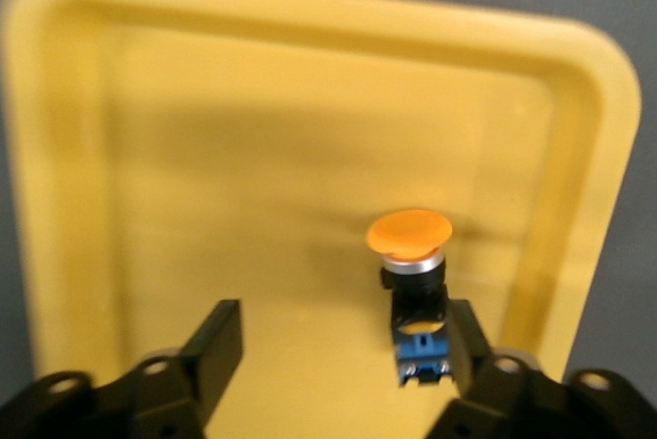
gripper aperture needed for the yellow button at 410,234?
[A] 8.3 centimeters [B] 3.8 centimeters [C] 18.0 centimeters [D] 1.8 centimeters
B
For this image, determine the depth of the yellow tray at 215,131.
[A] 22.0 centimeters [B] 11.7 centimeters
A
